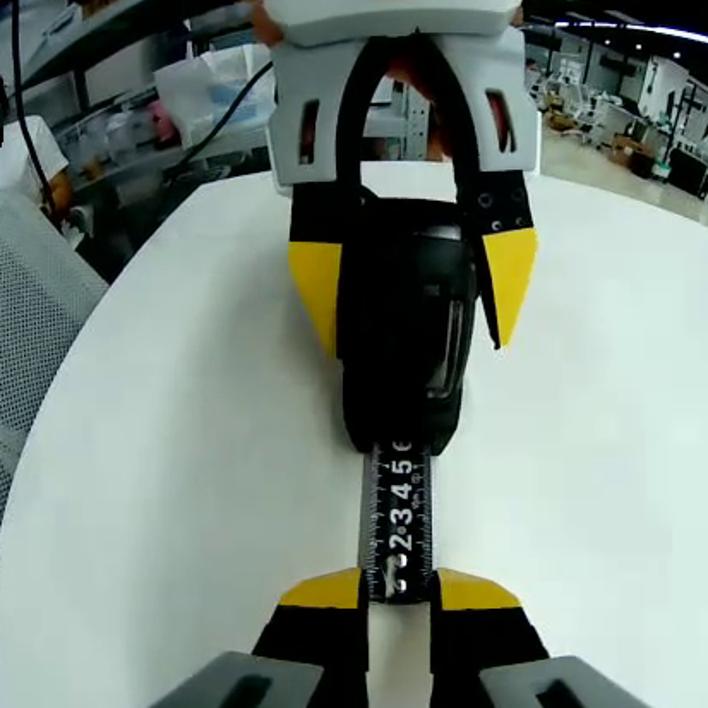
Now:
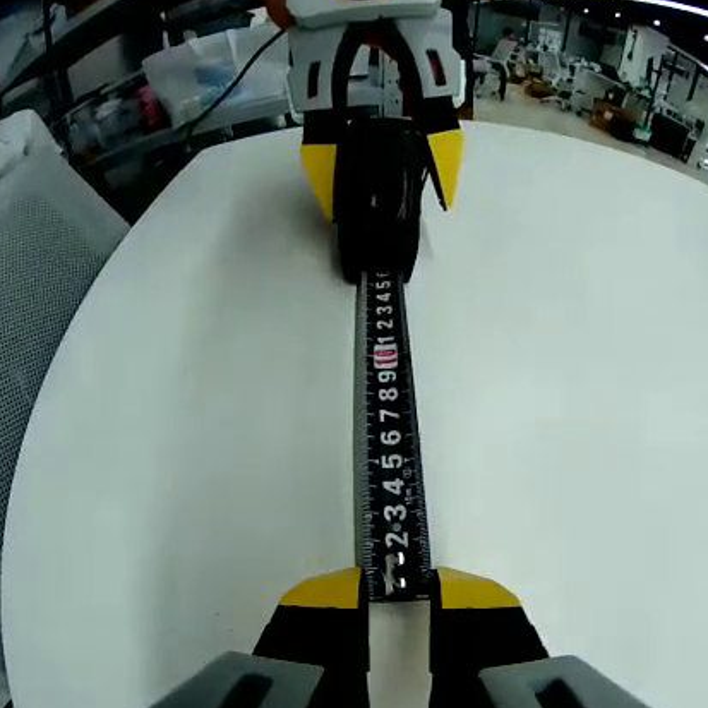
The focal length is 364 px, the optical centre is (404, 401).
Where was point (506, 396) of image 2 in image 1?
[543, 616]
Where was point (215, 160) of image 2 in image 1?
[211, 201]
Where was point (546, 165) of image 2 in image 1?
[593, 235]
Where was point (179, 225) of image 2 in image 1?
[157, 296]
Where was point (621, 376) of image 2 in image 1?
[672, 563]
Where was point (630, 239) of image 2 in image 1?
[688, 346]
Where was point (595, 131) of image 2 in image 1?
[615, 167]
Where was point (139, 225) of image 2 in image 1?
[118, 284]
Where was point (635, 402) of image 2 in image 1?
[680, 594]
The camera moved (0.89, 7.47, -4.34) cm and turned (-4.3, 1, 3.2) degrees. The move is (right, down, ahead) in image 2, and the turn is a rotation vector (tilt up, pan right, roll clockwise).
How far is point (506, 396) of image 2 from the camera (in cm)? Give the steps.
Same point in image 1: (543, 616)
Lens distortion: too large to triangulate
Estimated depth ≈ 16.8 cm
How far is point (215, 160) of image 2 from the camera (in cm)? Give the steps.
Same point in image 1: (211, 201)
Lens distortion: too large to triangulate
Estimated depth ≈ 33.9 cm
